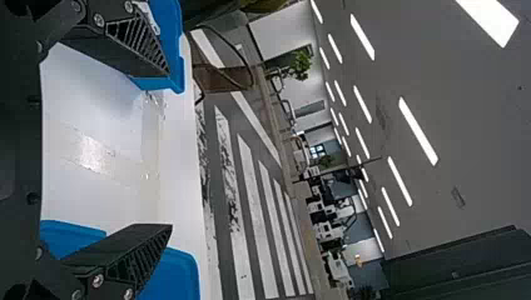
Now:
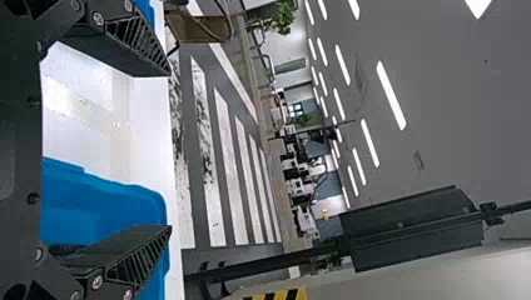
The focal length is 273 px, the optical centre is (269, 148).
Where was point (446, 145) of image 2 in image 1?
[488, 179]
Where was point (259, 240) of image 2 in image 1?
[290, 292]
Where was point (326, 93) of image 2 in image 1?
[347, 132]
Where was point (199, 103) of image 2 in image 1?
[223, 149]
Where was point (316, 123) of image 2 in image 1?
[340, 163]
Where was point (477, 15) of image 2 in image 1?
[502, 44]
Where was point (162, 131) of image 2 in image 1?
[190, 179]
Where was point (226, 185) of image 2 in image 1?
[252, 233]
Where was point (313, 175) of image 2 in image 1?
[341, 218]
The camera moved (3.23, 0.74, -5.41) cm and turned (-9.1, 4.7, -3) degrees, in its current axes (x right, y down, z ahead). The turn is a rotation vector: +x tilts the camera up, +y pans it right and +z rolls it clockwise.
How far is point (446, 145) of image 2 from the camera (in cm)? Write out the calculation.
Same point in image 1: (488, 179)
Lens distortion: small
Without the rotation = (488, 179) rotated by (9.1, -4.7, 3) degrees = (451, 145)
Parallax in x = 451 - 446 = 5 px, too small to triangulate
Depth ≈ 329.3 cm
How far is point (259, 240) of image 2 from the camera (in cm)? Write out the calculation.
Same point in image 1: (290, 292)
Lens distortion: small
Without the rotation = (290, 292) rotated by (9.1, -4.7, 3) degrees = (261, 241)
Parallax in x = 261 - 259 = 2 px, too small to triangulate
Depth ≈ 437.6 cm
